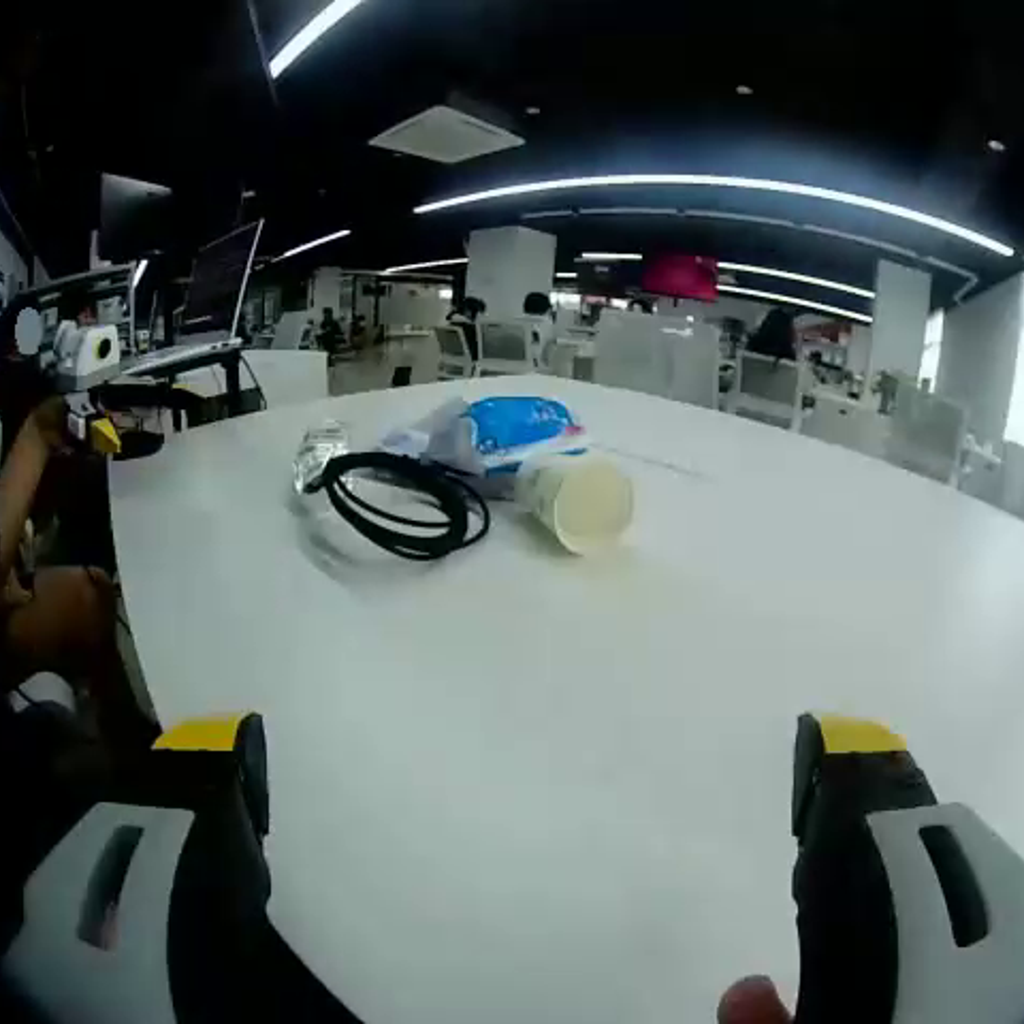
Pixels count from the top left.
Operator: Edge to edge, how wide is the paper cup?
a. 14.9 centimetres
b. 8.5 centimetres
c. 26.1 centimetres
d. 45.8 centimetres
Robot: b
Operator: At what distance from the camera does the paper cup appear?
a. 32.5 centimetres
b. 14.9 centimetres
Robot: a
